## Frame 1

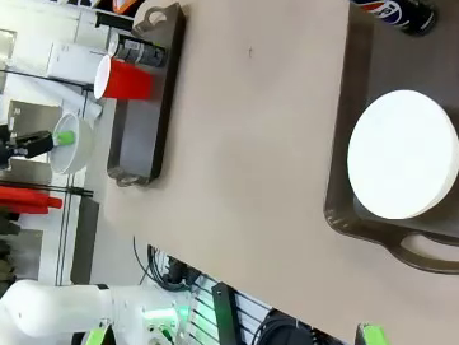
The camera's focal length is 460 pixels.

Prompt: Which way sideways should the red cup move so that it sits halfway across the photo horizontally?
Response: right

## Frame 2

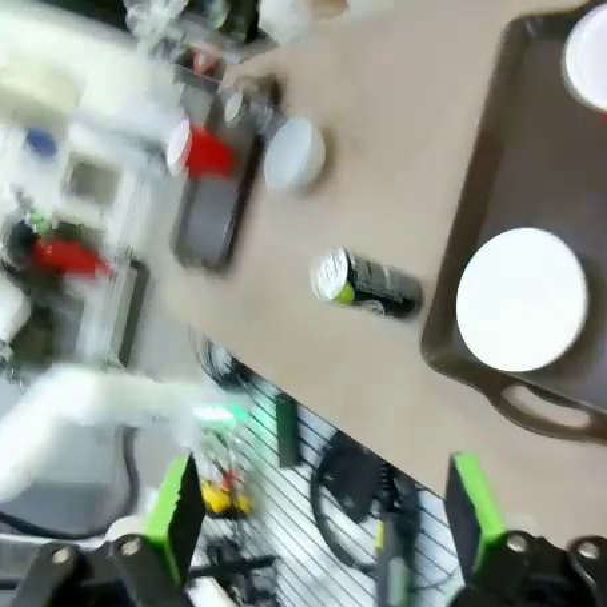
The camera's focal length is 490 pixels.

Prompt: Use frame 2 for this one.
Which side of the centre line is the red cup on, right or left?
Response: left

